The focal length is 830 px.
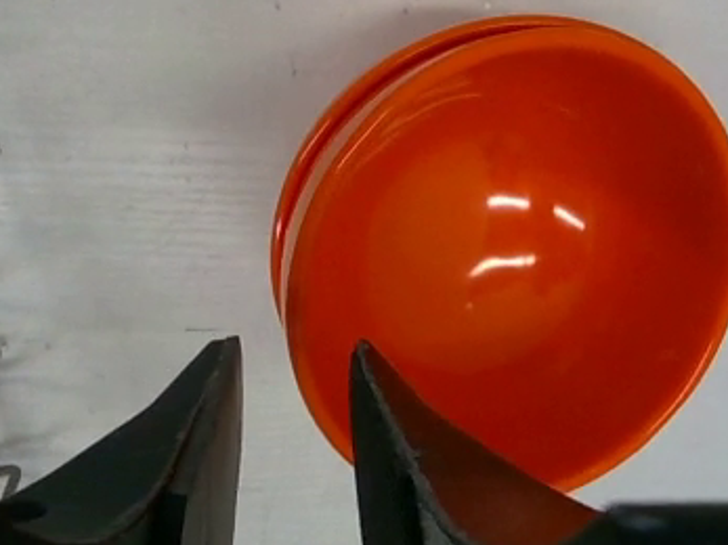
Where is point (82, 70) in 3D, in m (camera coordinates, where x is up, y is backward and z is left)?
(0.055, -0.218, 0.077)

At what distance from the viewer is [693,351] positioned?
8.10 inches

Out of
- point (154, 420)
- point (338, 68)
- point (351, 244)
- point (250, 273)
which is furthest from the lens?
point (250, 273)

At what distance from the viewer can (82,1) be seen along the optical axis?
0.210 metres

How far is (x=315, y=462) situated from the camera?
282 millimetres

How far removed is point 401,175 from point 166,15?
7.7 centimetres

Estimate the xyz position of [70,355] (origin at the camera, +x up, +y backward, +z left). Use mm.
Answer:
(-26, -254, 92)

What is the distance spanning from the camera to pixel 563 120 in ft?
0.661

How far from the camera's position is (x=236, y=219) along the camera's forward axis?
24.2cm

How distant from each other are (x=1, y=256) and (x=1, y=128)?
0.039 metres

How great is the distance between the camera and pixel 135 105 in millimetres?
224

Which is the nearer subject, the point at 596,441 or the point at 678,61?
the point at 596,441

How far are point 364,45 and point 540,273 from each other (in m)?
0.078

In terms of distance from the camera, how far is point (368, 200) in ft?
0.653

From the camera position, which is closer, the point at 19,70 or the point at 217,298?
the point at 19,70

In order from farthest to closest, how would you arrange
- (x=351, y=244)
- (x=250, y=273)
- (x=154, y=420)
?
(x=250, y=273) > (x=351, y=244) > (x=154, y=420)

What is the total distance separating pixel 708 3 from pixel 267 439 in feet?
0.617

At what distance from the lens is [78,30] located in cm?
21.3

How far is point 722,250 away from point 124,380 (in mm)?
175

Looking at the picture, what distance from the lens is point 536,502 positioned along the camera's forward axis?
7.6 centimetres

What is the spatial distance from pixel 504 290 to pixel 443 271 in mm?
18

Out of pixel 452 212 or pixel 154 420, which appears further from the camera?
pixel 452 212

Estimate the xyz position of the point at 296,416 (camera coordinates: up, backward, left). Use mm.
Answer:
(-47, -274, 22)
